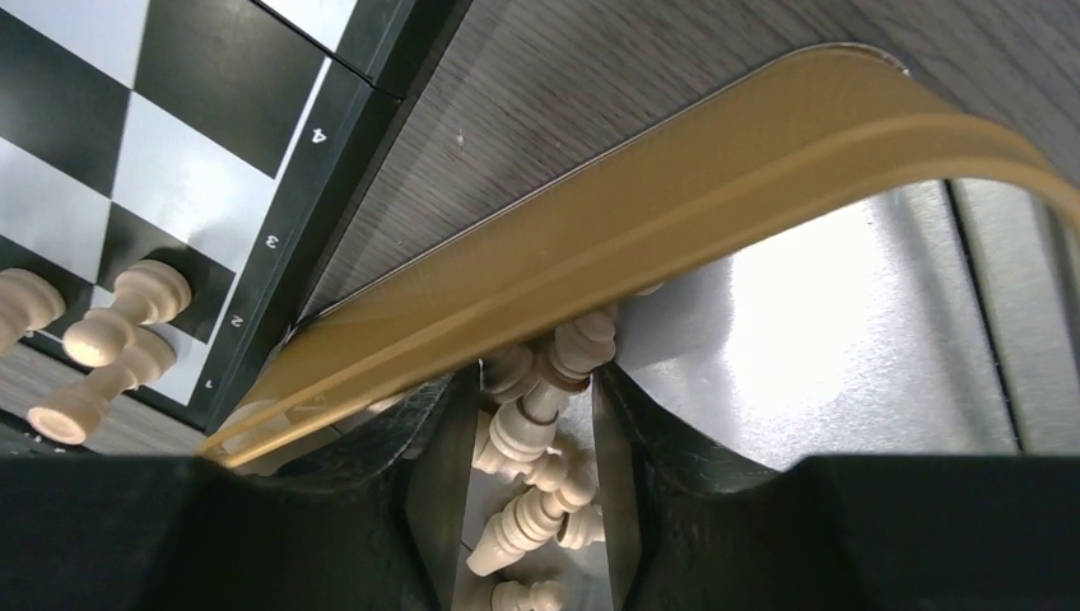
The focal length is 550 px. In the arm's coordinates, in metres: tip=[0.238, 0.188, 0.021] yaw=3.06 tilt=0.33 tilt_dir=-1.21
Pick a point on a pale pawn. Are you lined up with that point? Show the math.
Pale pawn: pixel (152, 292)
Spot straight below the gripper: (531, 369)
Offset right in the picture ≈ -0.091 m
Offset up in the picture ≈ 0.026 m
Picture right, in the arm's axes = (cos(yaw), sin(yaw)) = (cos(3.06), sin(3.06)) = (-0.997, 0.082)
Picture up, in the arm's axes = (-sin(yaw), cos(yaw)) = (-0.082, -0.997)
Move = offset right × picture right + offset up × picture up = -0.091 × (-0.997, 0.082) + 0.026 × (-0.082, -0.997) = (0.089, -0.033) m
New position = tip + move = (0.238, 0.188) + (0.089, -0.033) = (0.327, 0.155) m
Distance to move = √(0.089² + (-0.033)²) = 0.095 m
Lined up (within 0.02 m)? 0.095 ≥ 0.02, so no
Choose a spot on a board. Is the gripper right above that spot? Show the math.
Board: pixel (196, 134)
Spot straight below the gripper: (531, 369)
Offset right in the picture ≈ -0.069 m
Offset up in the picture ≈ 0.064 m
Picture right, in the arm's axes = (cos(yaw), sin(yaw)) = (cos(3.06), sin(3.06)) = (-0.997, 0.082)
Picture up, in the arm's axes = (-sin(yaw), cos(yaw)) = (-0.082, -0.997)
Move = offset right × picture right + offset up × picture up = -0.069 × (-0.997, 0.082) + 0.064 × (-0.082, -0.997) = (0.064, -0.069) m
New position = tip + move = (0.238, 0.188) + (0.064, -0.069) = (0.302, 0.119) m
Distance to move = √(0.064² + (-0.069)²) = 0.094 m
Lined up (within 0.02 m)? 0.094 ≥ 0.02, so no
